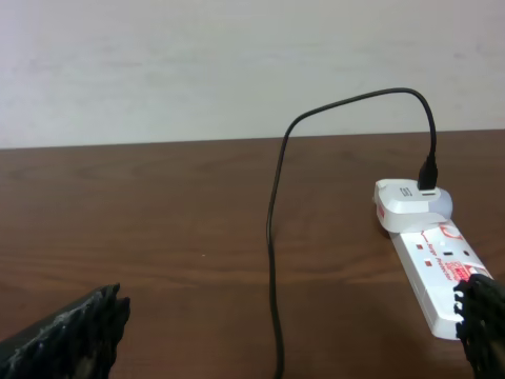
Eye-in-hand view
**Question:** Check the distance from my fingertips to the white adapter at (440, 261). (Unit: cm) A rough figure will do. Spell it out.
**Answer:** twenty-five centimetres

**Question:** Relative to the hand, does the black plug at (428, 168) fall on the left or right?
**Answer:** right

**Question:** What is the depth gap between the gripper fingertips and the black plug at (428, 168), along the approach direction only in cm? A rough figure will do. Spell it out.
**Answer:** twenty-four centimetres

